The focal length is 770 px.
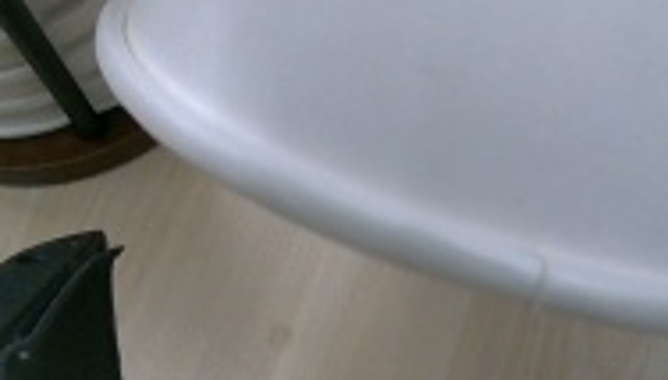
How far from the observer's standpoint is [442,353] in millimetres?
194

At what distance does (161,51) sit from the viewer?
6.7 cm

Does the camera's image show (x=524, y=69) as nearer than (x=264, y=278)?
Yes

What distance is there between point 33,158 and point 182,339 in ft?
0.199

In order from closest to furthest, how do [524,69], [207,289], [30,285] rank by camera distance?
[524,69]
[30,285]
[207,289]

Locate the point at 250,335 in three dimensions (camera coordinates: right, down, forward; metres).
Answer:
(-0.021, 0.037, 0.194)

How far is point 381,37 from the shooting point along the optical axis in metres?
0.058

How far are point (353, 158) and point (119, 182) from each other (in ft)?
0.530

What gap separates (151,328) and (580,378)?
10.9 cm

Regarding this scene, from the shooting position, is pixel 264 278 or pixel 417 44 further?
pixel 264 278

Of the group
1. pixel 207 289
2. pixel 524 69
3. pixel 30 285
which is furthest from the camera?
pixel 207 289

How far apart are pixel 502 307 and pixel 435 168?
14.9cm

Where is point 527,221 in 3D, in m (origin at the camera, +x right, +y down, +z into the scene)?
(0.015, 0.002, 0.058)

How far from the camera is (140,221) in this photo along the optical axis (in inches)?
8.08

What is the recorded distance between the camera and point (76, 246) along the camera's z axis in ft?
0.284

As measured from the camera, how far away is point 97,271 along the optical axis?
0.086m

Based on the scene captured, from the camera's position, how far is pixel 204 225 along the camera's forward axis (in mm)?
206

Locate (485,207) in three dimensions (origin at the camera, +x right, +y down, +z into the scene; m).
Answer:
(0.011, 0.001, 0.058)

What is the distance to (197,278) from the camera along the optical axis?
7.85 inches

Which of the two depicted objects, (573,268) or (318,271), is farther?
(318,271)

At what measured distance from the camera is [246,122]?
0.062 meters

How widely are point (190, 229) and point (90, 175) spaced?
31 mm
